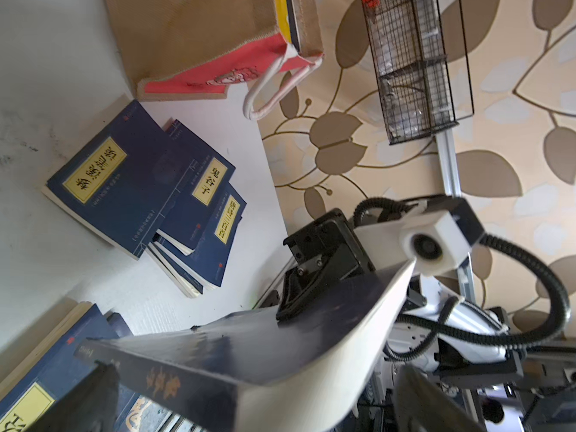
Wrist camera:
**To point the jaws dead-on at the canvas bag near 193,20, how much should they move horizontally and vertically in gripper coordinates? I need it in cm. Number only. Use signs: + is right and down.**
(-8.2, -13.1)

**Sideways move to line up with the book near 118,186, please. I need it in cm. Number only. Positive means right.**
-17.7

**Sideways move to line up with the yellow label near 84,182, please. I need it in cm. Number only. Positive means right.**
-20.2

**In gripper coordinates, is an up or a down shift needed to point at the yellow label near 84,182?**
down

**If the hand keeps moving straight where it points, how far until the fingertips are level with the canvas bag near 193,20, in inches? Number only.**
15.0

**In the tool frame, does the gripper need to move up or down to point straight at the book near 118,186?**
down

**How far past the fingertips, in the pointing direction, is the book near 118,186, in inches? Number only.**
11.2

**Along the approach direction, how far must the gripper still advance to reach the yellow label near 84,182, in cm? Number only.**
25.6

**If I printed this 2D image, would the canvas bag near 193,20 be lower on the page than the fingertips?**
no

